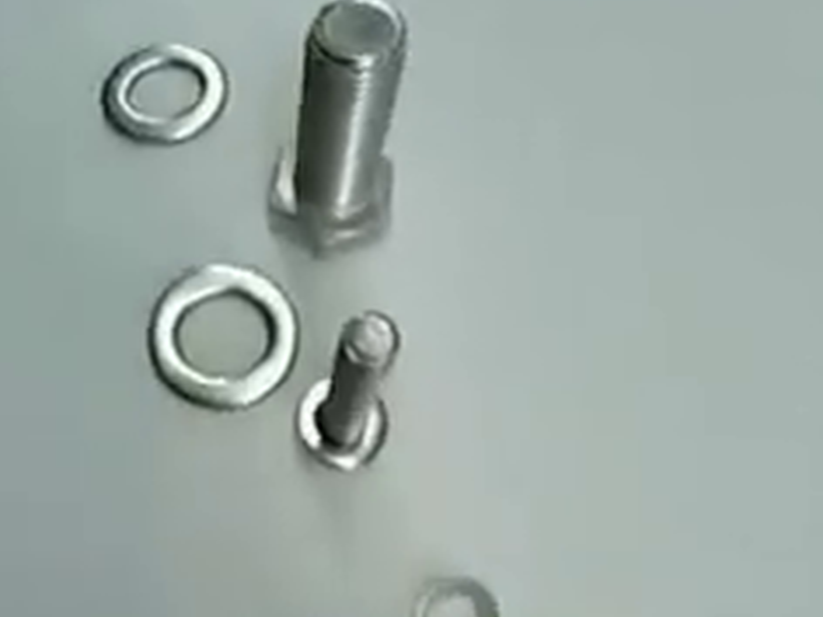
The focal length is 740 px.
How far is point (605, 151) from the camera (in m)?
0.211
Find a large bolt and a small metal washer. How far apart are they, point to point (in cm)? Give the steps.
Large bolt: at (333, 172), depth ≈ 16.1 cm
Small metal washer: at (204, 284), depth ≈ 17.8 cm
Difference in the image plane ≈ 4.0 cm
Depth difference = 17.8 - 16.1 = 1.7 cm
Total distance = √(difference in the image plane² + depth difference²) = √(4.0² + 1.7²) = 4.3 cm
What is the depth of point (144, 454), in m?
0.164
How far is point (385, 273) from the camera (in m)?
0.187
